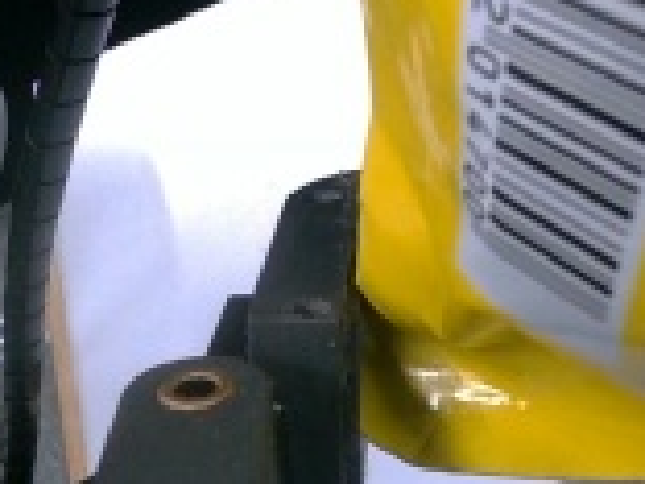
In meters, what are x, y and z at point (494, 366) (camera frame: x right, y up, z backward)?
(0.019, -0.014, -0.098)

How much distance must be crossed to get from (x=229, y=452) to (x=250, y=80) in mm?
276

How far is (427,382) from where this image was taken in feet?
0.28

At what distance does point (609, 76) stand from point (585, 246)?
1.5 centimetres

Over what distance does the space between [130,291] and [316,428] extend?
20.5cm

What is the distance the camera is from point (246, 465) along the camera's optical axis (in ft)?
0.22

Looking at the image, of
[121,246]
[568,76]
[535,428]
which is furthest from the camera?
[121,246]

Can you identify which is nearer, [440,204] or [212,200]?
[440,204]

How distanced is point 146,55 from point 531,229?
0.31m

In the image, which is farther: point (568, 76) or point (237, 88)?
point (237, 88)

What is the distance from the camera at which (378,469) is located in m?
0.21

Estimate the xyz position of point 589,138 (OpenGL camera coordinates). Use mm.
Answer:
(21, 8, -68)

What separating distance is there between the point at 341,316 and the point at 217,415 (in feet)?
0.05

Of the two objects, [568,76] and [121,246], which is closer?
[568,76]

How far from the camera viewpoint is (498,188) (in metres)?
0.06

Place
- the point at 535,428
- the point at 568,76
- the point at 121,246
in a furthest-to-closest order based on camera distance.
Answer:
the point at 121,246, the point at 535,428, the point at 568,76

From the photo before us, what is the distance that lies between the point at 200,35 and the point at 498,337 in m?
0.29

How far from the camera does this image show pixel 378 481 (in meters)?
0.21

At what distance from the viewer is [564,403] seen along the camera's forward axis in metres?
0.09

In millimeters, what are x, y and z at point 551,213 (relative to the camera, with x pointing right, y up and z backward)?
(19, 2, -73)

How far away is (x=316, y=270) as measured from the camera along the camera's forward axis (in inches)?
3.49

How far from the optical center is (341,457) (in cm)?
8.3

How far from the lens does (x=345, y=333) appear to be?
82 mm
